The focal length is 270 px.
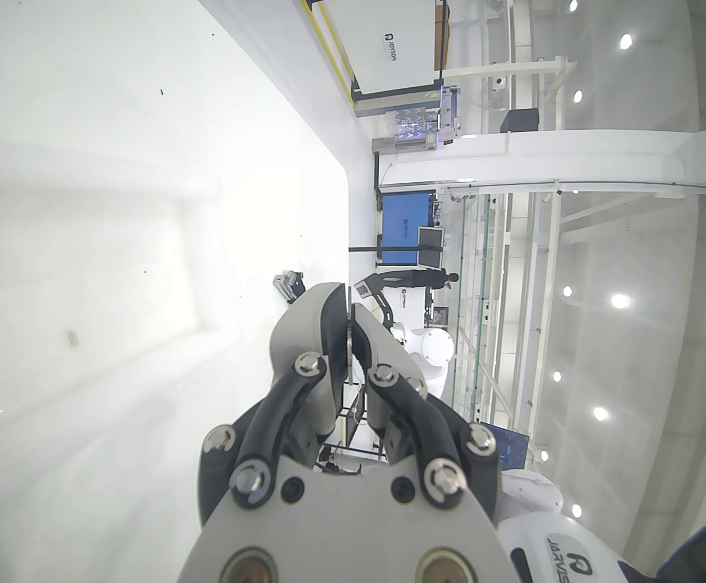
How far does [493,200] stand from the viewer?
542.1cm

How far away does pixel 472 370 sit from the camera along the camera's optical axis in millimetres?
6398

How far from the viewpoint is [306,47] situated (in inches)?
78.58

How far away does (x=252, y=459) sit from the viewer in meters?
0.064

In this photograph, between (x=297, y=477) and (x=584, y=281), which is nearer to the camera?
(x=297, y=477)

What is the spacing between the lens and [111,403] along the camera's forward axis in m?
0.192

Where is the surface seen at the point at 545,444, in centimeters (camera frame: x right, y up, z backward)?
(399.7, -285.4, -514.1)

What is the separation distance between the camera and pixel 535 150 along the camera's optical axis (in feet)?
11.850

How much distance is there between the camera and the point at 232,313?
32.6 cm

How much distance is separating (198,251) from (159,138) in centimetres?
10.4

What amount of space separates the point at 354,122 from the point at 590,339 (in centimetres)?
517.5

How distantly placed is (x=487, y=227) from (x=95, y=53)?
6.485 meters

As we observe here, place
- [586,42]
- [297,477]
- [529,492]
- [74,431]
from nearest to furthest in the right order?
[297,477]
[74,431]
[529,492]
[586,42]

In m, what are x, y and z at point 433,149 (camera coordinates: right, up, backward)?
(1.286, 2.366, -3.965)

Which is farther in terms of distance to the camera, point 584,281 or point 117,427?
point 584,281

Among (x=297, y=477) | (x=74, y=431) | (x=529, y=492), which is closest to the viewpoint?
(x=297, y=477)

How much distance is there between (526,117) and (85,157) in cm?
519.7

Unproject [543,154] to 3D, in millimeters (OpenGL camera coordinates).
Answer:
(2767, 2146, -3593)

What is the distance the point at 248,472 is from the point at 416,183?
15.227ft

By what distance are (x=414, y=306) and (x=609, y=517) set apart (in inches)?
183.95

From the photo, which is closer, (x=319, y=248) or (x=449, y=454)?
(x=449, y=454)

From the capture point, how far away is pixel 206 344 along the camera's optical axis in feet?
0.941

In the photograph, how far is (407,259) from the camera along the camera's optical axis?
4.663 meters
